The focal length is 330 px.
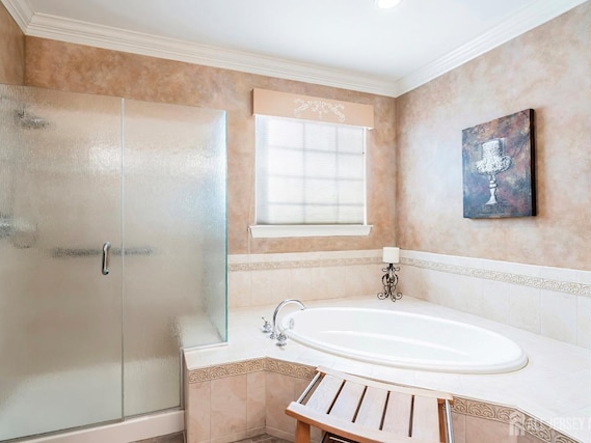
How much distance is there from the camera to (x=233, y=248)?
111 inches

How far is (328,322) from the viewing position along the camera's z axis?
9.15 feet

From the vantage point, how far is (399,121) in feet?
11.2

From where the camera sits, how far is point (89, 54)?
7.84ft

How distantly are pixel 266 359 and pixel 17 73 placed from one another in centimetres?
243

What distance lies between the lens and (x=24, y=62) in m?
2.24

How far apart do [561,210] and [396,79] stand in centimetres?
190

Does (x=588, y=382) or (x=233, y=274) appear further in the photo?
(x=233, y=274)

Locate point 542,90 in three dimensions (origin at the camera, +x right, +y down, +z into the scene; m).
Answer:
(1.59, -0.84, 2.19)

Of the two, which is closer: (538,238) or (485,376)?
(485,376)

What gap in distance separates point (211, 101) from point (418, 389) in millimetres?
2479

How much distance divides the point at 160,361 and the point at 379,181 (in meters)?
2.51

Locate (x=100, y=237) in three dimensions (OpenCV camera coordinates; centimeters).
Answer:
(-106, 9, 178)

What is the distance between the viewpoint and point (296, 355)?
192 cm

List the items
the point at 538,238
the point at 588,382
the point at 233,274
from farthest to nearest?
the point at 233,274
the point at 538,238
the point at 588,382

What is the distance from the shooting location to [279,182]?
116 inches

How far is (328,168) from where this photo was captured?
3149 millimetres

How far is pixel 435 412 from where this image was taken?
4.59 feet

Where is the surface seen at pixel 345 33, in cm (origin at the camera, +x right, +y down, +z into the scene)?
(37, -139, 247)

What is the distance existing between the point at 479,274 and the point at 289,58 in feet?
7.70

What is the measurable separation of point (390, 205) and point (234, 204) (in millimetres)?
1609

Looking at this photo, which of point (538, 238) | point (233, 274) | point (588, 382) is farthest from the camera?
point (233, 274)

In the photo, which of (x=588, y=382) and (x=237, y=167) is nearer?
(x=588, y=382)
